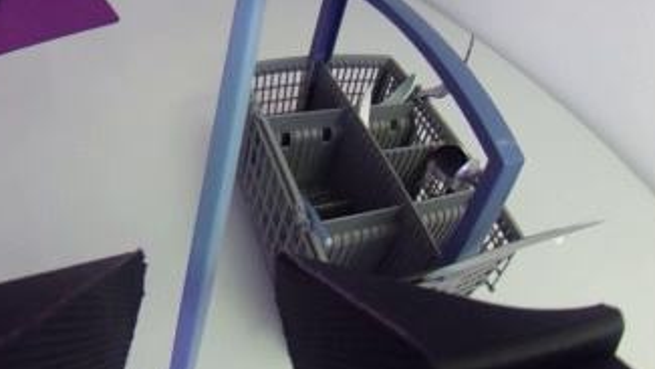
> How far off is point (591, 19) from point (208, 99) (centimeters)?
About 58 centimeters
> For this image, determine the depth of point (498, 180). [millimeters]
About 209 millimeters
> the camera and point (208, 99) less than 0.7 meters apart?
Yes
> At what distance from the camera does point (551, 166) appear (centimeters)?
About 56 centimeters
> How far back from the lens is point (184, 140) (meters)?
About 0.45 meters
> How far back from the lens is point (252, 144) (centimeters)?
About 36 centimeters
